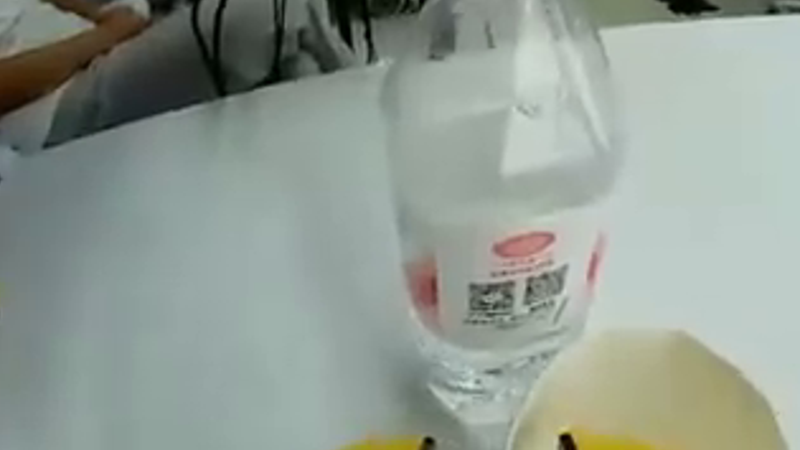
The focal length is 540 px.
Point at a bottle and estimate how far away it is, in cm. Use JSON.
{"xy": [499, 108], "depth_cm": 10.0}
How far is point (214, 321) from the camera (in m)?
0.21
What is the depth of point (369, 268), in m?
0.24
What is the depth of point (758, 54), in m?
0.42
